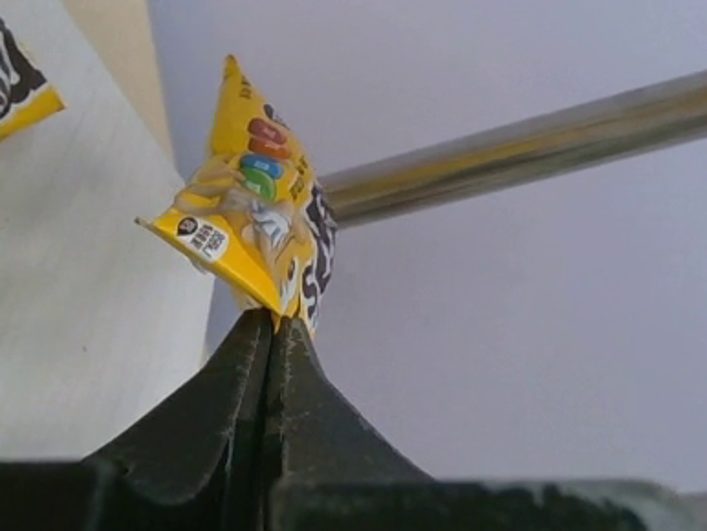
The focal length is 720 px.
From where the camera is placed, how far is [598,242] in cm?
44.6

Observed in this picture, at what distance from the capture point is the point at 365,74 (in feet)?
1.624

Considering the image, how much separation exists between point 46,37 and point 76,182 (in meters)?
0.054

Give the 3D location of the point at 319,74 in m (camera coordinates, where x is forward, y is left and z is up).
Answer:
(0.504, 0.024, 0.137)

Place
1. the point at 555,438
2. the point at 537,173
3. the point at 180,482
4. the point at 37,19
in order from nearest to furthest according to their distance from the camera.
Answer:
1. the point at 180,482
2. the point at 37,19
3. the point at 537,173
4. the point at 555,438

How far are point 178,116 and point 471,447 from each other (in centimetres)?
31.5

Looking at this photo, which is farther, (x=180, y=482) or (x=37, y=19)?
(x=37, y=19)

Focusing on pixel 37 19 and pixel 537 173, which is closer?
pixel 37 19

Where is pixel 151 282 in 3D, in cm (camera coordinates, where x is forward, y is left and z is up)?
(27.8, 8.0, -0.7)

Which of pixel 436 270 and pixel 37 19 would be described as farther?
pixel 436 270

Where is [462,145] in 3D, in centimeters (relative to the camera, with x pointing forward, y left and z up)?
(28.9, -4.4, 4.9)

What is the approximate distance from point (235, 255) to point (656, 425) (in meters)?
0.373

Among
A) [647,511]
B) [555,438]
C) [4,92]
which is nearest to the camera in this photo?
[647,511]

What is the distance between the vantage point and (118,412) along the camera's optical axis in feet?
0.787

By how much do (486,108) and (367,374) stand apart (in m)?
0.192

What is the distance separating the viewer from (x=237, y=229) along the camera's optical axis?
5.27 inches

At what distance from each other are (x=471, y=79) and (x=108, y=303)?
31.1cm

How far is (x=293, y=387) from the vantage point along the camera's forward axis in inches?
4.11

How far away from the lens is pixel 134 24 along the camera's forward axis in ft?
1.492

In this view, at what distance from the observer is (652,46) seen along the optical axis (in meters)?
0.443

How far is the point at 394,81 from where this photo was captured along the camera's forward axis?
1.602ft

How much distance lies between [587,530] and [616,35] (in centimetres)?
47.1

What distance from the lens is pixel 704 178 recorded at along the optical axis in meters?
0.431
